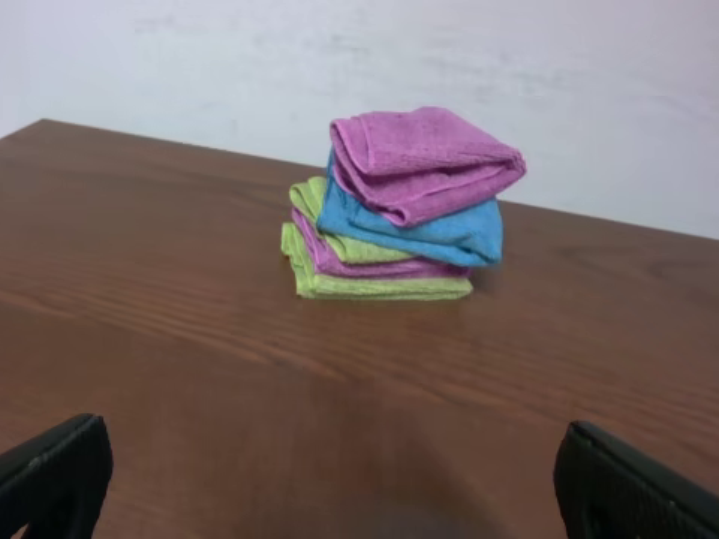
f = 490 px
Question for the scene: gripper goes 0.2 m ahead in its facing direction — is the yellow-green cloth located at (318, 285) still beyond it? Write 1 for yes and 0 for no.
1
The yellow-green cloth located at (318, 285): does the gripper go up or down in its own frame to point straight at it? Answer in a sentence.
For pointing at the yellow-green cloth located at (318, 285), the required vertical shift in the tool frame is down.
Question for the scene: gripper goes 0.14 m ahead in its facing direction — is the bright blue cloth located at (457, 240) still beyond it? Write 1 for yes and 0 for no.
1
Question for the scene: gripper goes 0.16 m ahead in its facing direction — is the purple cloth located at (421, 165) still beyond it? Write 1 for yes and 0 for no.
1
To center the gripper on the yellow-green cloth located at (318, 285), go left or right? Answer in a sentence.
To grasp the yellow-green cloth located at (318, 285), the jaws have to slide left.
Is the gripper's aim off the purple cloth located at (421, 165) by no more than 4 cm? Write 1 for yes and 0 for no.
0
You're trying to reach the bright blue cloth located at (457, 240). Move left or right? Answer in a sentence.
To bring the tool in line with the bright blue cloth located at (457, 240), nudge it right.
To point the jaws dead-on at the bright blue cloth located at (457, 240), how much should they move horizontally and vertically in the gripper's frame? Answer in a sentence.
The alignment correction needed for the bright blue cloth located at (457, 240) in the gripper's own frame is 0.103 m to the right and 0.079 m down.
